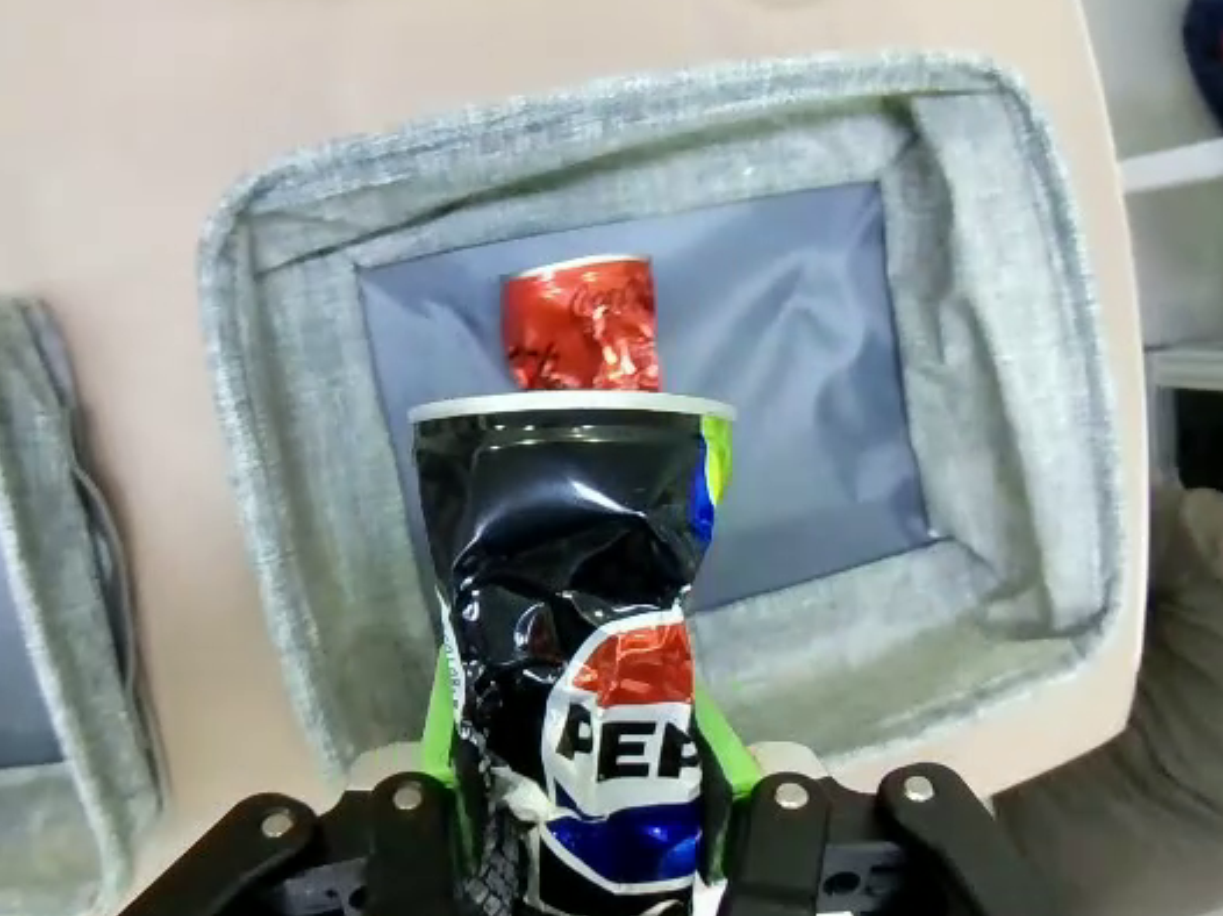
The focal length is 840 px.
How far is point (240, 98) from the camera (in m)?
0.28
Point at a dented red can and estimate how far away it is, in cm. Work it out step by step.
Position in the image: (580, 326)
Edges: (501, 324), (656, 324)
Apparent size = 656 - 501 = 155 px
Real size ~ 5.2 cm
Distance = focal length * real size / apparent size = 840 * 5.2 / 155 = 28.2 cm
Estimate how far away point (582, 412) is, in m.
0.11
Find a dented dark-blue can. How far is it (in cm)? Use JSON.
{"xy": [568, 663], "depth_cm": 11.0}
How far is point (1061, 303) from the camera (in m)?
0.25
